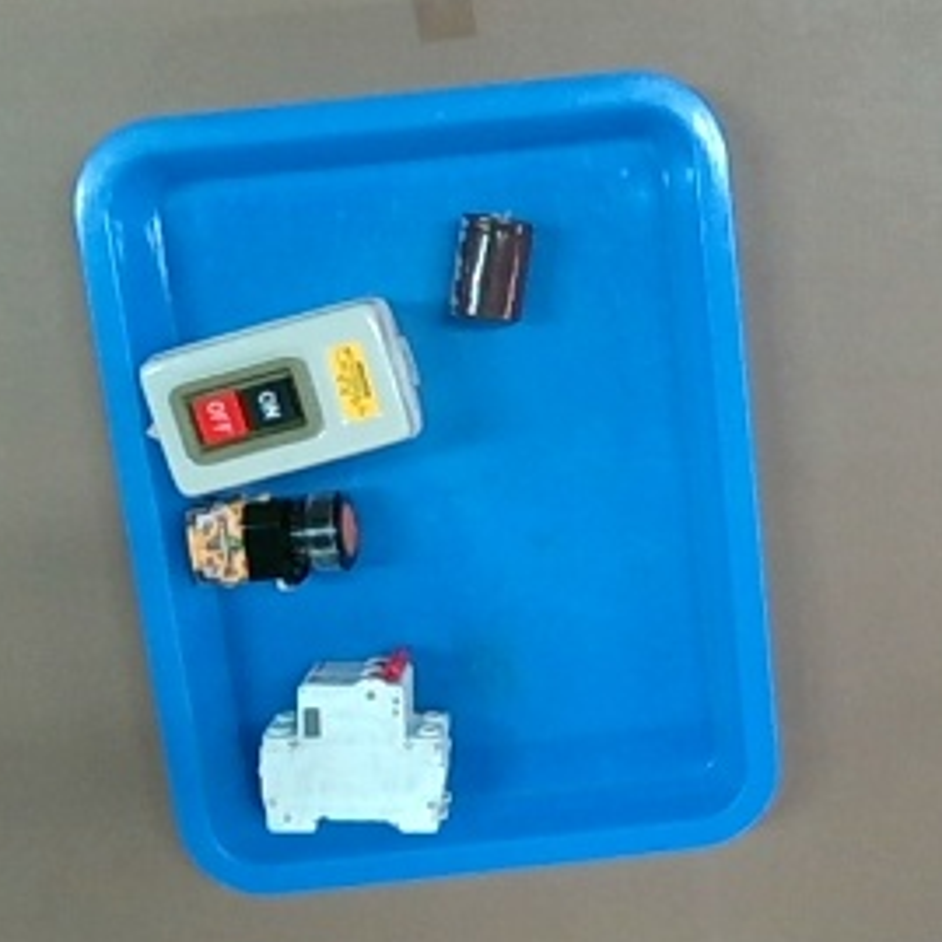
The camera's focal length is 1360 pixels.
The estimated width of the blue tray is 26.2 cm.
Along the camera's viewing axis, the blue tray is 60.3 cm out.
